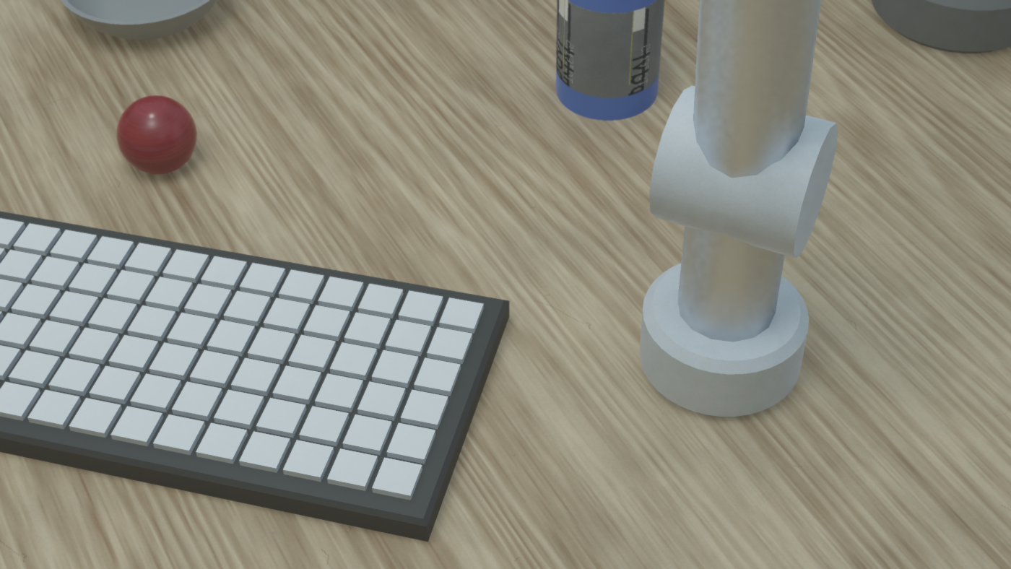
Checking: how far is the point at (679,228) from my camera right now? (in m) approximately 0.729 m
What's the z-distance of the ball located at (157,134) from the camera? (in m) approximately 0.735 m
what depth is the point at (97,13) at
(in m) approximately 0.856 m
How far does the point at (697,223) lie from the point of view of this shot? (in m) approximately 0.582 m
Compute the depth of the point at (180,354) in camera coordinates. (in m) approximately 0.649 m
Tell me the distance from the viewpoint to the point at (1,338). (in m) approximately 0.658 m
